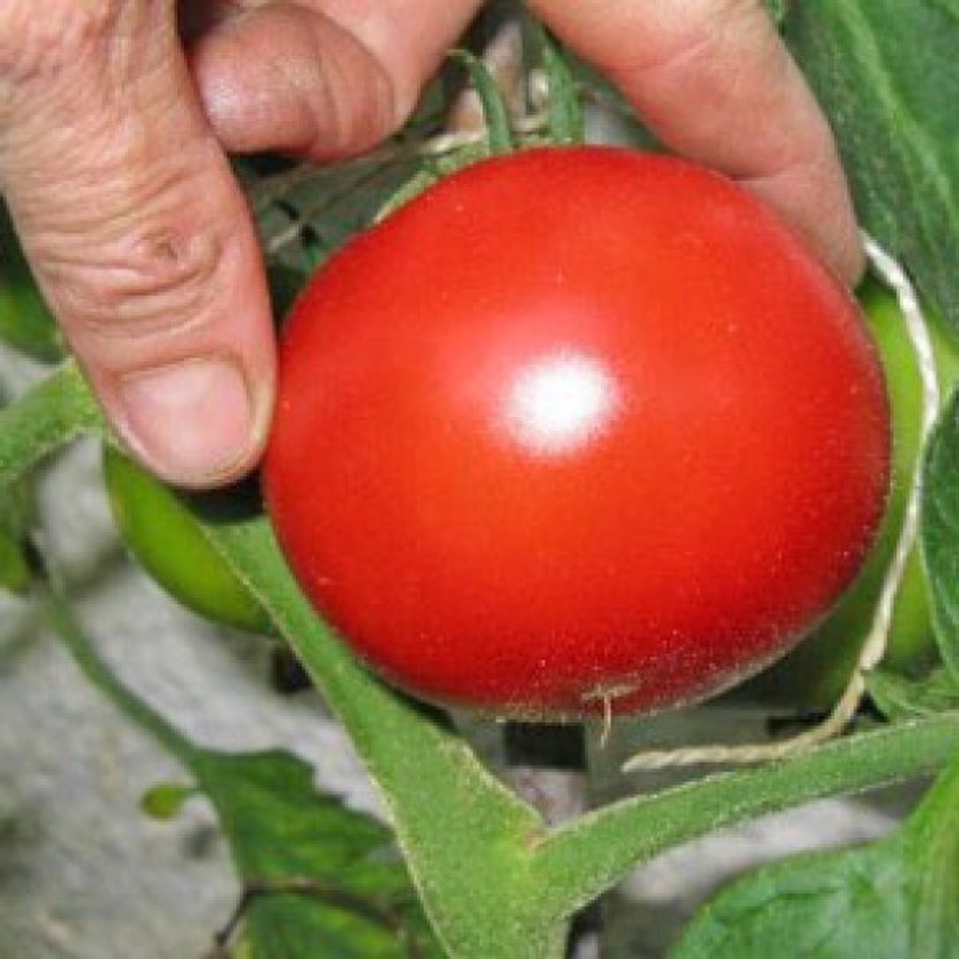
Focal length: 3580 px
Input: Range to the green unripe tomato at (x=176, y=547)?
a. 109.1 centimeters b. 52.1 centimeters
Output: b.
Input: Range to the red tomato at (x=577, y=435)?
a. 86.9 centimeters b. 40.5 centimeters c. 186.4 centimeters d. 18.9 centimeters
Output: b.
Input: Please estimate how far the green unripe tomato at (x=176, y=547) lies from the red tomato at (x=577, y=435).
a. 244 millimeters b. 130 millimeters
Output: b.
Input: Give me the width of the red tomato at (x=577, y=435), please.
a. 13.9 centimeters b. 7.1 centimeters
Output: b.
